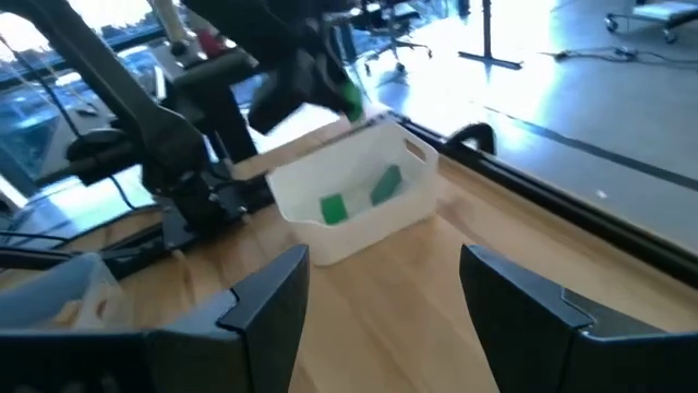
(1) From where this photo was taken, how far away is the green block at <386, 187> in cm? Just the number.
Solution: 49.3
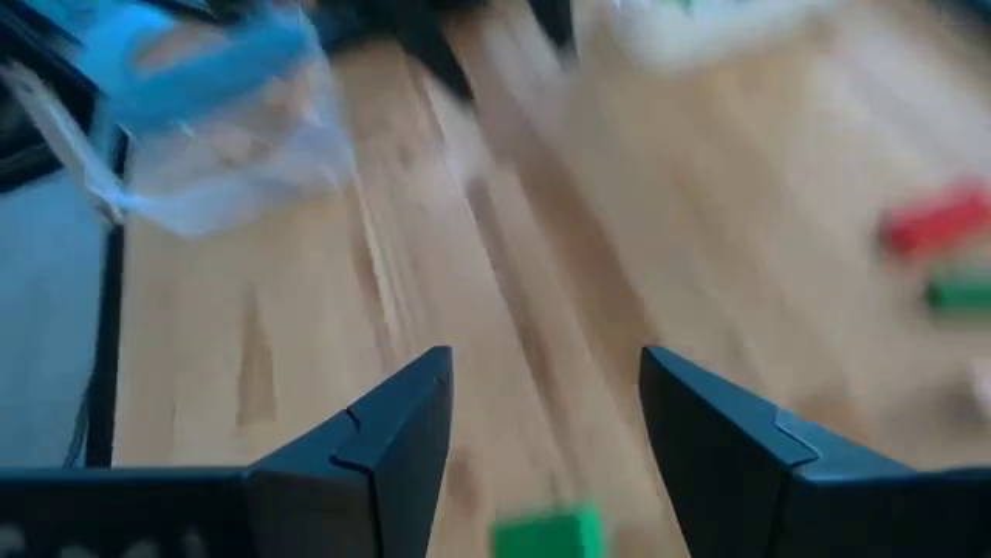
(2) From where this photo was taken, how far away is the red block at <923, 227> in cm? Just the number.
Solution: 30.9
